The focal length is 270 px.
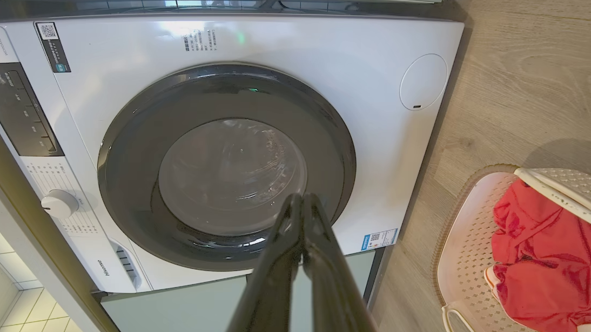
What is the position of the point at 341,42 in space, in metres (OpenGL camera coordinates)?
(0.079, 0.217, -0.458)

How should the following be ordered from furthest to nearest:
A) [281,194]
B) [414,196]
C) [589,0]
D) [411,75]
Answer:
[414,196] > [281,194] > [411,75] > [589,0]

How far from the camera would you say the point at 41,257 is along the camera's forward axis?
512 millimetres

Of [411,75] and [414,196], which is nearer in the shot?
[411,75]

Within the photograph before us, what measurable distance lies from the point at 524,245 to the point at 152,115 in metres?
0.599

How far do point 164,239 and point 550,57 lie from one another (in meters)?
0.761

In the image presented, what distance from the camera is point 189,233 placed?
591 millimetres

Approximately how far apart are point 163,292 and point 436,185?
0.741 metres

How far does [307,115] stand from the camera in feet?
1.558

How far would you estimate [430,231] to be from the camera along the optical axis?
2.293ft

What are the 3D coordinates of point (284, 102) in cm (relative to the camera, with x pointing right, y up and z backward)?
(-1.9, 10.9, -45.2)

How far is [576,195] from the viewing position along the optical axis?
10.17 inches

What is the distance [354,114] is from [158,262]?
554 mm

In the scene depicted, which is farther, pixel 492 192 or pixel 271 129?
pixel 271 129

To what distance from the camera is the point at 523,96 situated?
0.432m

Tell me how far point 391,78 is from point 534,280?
0.404 m

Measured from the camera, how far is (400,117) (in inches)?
22.42

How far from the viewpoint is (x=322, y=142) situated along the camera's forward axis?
0.520 m

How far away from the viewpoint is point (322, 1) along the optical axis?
0.438 meters

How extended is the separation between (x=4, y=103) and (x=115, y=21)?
0.228m

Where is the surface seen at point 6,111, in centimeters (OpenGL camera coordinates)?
(-46.3, 8.7, -40.6)

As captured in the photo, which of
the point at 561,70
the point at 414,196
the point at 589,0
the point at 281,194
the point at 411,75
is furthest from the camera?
the point at 414,196

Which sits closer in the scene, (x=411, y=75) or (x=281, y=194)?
(x=411, y=75)
